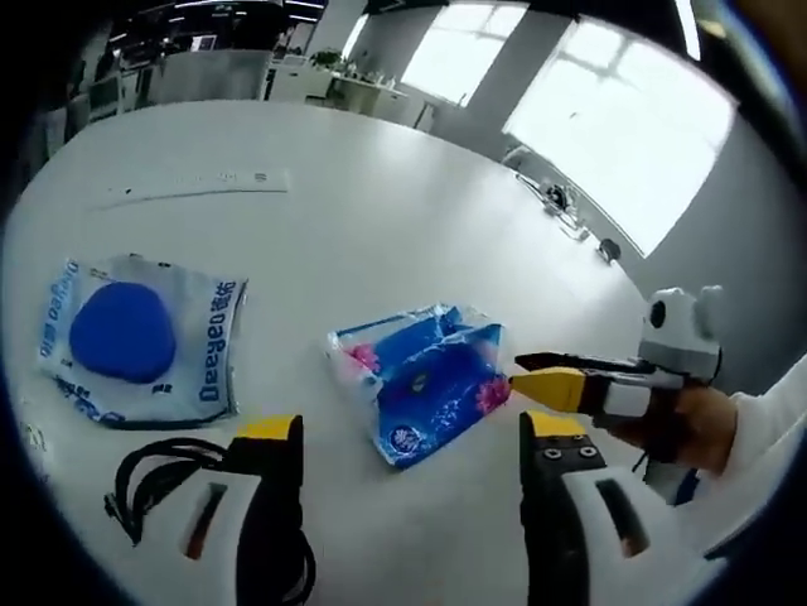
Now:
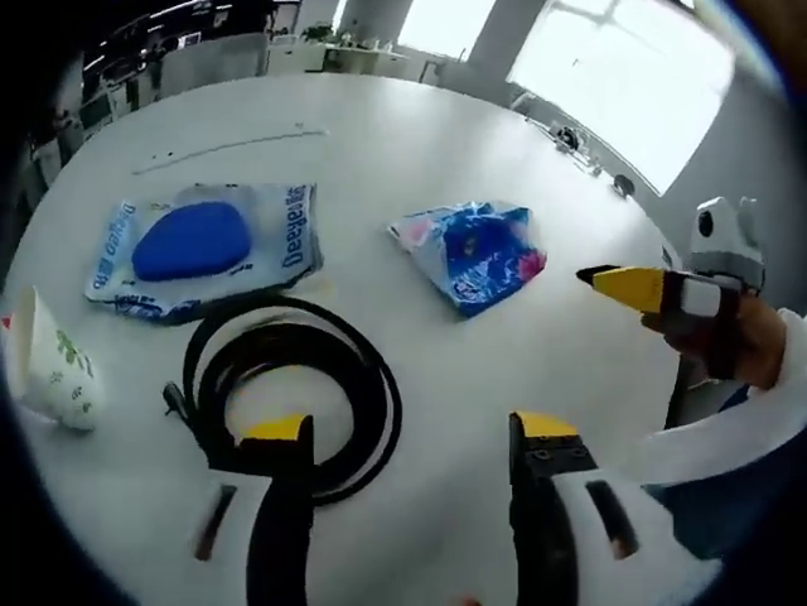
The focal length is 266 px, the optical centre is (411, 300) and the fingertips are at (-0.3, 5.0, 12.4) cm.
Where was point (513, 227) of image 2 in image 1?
[480, 349]
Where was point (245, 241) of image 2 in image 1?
[167, 350]
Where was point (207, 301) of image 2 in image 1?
[131, 419]
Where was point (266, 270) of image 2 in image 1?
[184, 399]
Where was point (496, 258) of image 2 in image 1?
[453, 390]
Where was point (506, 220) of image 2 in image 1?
[472, 342]
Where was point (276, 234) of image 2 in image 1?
[198, 350]
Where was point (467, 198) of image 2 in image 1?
[433, 293]
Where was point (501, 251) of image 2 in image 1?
[460, 381]
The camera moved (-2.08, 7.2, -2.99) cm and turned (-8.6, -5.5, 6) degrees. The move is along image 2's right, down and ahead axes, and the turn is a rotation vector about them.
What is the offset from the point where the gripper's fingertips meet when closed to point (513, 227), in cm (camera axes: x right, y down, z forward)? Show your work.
Same point in image 1: (480, 349)
Lens distortion: too large to triangulate
Depth by eye ≈ 24.3 cm
Right of the camera ≈ 10.1 cm
Down from the camera ≈ -7.2 cm
Offset = (right, down, depth) - fingertips = (10.1, -7.2, 24.3) - (-0.3, 5.0, 12.4) = (10.4, -12.2, 11.9) cm
Between the fingers? no
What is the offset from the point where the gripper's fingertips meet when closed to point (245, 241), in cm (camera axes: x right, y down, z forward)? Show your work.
Same point in image 1: (167, 350)
Lens distortion: too large to triangulate
Depth by eye ≈ 16.0 cm
Right of the camera ≈ -11.9 cm
Down from the camera ≈ -4.2 cm
Offset = (right, down, depth) - fingertips = (-11.9, -4.2, 16.0) - (-0.3, 5.0, 12.4) = (-11.6, -9.2, 3.6) cm
Between the fingers? no
